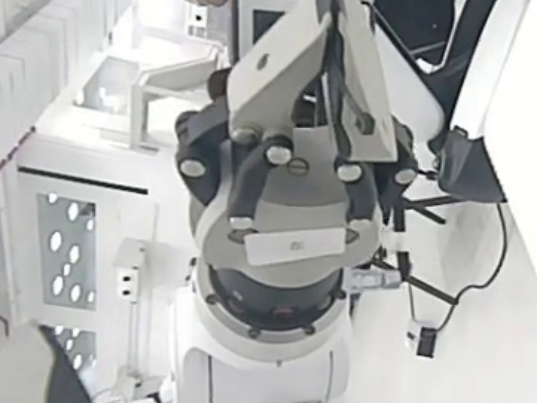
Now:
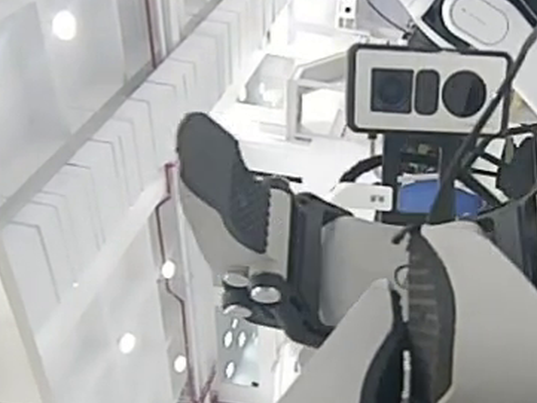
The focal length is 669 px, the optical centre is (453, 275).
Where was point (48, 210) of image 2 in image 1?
out of view
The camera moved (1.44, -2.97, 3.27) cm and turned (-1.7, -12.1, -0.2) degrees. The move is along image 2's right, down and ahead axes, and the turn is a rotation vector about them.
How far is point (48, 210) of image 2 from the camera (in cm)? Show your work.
Match in image 1: out of view, so can't triangulate
Depth by eye ≈ 392.6 cm
